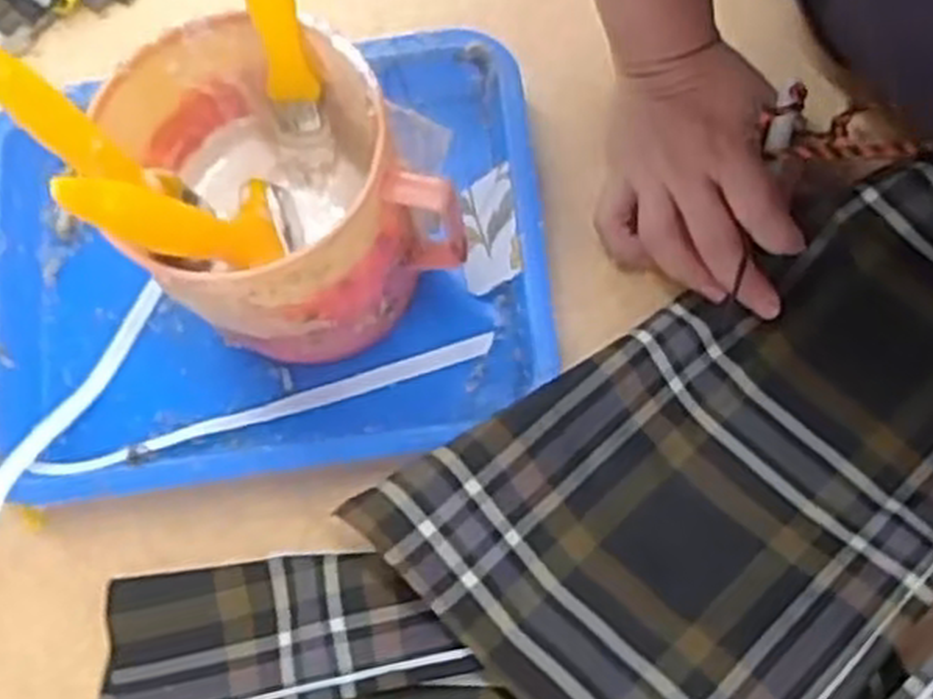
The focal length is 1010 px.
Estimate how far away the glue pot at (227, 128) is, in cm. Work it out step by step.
Edges: (140, 48), (397, 322)
Real size ≈ 17.2 cm
Size in the image = √((397 - 140)² + (322 - 48)²) = 376 px
Distance from the camera = focal length · real size / size in the image = 1010 · 17.2 / 376 = 46.2 cm
